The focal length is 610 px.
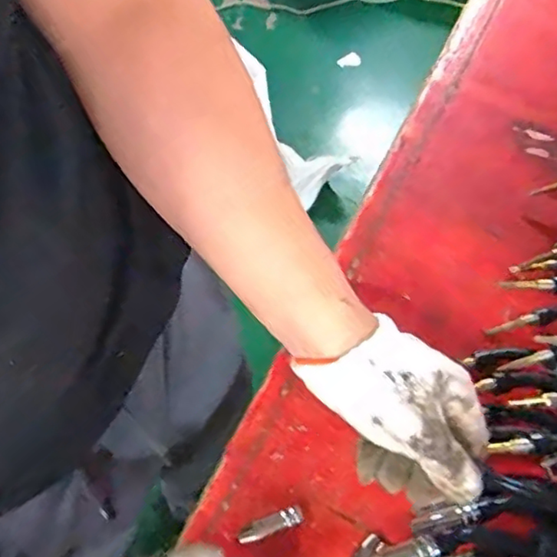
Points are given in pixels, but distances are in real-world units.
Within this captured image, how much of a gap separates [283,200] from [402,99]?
1555 millimetres

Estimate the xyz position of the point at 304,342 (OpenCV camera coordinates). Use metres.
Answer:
(0.016, 0.039, 0.374)

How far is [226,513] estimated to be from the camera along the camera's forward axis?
19.94 inches

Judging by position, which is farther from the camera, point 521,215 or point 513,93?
point 513,93

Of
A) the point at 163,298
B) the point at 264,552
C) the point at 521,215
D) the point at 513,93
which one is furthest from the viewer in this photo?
the point at 513,93

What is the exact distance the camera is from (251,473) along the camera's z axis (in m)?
0.524

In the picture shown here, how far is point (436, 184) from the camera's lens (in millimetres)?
676

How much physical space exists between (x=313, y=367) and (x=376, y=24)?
5.531 ft

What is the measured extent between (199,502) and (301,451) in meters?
0.093

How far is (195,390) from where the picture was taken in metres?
0.528

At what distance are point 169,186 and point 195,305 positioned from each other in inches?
6.10

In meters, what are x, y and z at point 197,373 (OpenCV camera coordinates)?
(-0.069, 0.081, 0.528)

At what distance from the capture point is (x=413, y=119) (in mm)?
700

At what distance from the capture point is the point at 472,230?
65.0cm

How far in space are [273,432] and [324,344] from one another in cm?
19.8

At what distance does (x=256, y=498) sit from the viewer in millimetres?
514

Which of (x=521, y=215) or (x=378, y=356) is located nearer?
(x=378, y=356)

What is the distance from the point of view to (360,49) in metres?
1.862

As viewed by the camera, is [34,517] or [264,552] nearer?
[34,517]

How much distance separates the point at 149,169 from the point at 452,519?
13.49 inches

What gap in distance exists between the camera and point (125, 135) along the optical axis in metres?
0.354

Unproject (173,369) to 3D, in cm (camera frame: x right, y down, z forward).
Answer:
(-8.3, 7.2, 49.1)

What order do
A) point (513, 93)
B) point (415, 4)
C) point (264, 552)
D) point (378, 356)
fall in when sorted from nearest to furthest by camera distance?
point (378, 356) → point (264, 552) → point (513, 93) → point (415, 4)
